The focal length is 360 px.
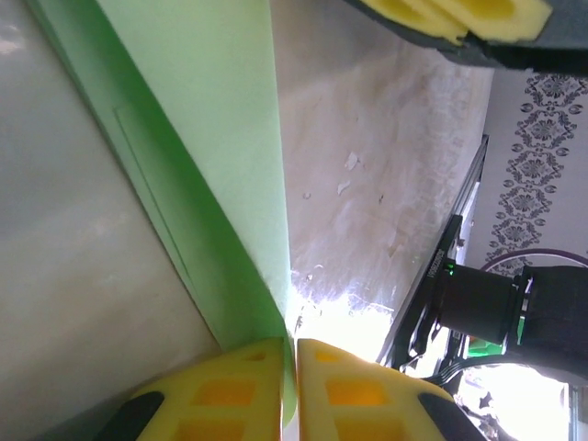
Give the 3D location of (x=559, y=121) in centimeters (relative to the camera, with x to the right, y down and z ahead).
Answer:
(36.8, -13.8, 48.4)

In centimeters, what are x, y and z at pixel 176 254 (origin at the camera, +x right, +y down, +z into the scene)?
(-2.1, 0.6, 6.7)

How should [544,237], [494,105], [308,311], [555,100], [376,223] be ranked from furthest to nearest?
[544,237] > [494,105] > [555,100] > [376,223] > [308,311]

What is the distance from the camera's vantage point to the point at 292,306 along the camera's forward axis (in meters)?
0.113

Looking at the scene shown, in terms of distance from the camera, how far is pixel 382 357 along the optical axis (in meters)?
0.244

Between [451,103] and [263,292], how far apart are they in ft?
0.765

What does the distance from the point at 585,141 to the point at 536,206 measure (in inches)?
4.49

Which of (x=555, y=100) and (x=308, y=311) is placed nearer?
(x=308, y=311)

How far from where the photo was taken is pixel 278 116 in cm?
8.2

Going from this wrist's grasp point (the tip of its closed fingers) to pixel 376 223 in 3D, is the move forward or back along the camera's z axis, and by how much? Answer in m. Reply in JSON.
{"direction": "forward", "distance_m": 0.073}

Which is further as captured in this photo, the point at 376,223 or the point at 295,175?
the point at 376,223

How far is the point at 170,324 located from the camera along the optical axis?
0.070 meters

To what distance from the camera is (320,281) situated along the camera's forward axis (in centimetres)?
12.6

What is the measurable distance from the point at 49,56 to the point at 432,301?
1.088 ft

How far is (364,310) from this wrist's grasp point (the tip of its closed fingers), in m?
0.095

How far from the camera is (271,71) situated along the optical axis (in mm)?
76

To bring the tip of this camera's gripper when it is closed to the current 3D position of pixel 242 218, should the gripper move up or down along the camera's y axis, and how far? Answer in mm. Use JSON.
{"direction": "up", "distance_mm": 35}

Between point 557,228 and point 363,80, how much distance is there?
1.940ft

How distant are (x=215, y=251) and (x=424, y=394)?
4.8 cm

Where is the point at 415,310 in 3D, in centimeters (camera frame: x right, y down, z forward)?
(10.3, 7.0, 29.0)

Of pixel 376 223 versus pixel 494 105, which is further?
pixel 494 105

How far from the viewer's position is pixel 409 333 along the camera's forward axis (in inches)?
10.92

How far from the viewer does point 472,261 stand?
663 mm

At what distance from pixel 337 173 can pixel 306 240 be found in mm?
25

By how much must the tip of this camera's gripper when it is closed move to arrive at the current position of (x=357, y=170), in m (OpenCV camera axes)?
(0.025, -0.054, 0.040)

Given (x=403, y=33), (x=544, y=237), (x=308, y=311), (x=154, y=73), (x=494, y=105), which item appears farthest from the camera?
(x=544, y=237)

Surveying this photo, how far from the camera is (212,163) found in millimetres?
67
